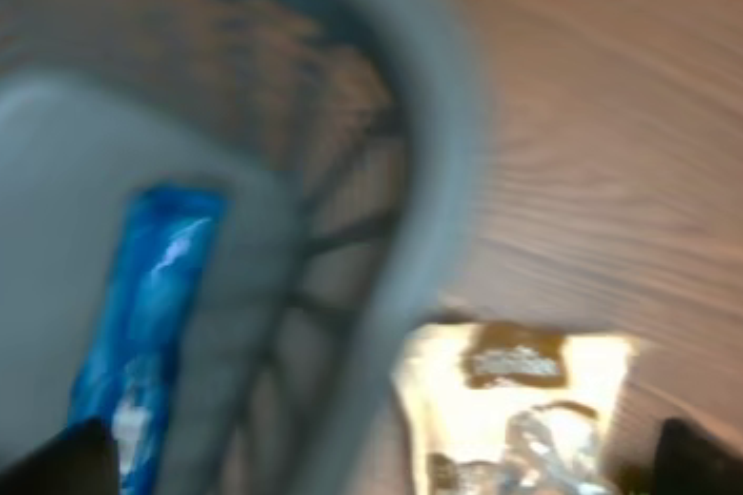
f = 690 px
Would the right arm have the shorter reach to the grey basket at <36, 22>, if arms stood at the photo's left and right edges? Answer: no
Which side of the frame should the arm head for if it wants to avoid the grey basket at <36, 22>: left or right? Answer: right
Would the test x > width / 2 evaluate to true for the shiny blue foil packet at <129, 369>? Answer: no
